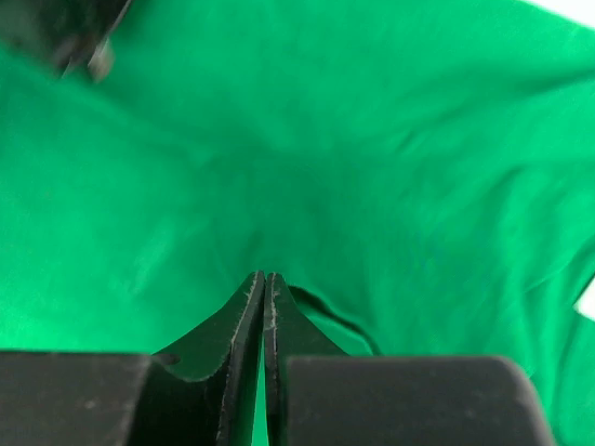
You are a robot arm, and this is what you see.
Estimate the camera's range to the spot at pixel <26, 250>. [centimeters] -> roughly 22.1 cm
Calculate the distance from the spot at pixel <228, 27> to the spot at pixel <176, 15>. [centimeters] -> roughly 2.5 cm
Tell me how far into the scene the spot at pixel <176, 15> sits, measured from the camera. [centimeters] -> roughly 19.8 cm
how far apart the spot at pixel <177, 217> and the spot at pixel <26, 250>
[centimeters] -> roughly 8.8 cm
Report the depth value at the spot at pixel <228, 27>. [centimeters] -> roughly 19.7 cm
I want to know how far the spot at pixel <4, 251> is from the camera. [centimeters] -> roughly 22.2 cm
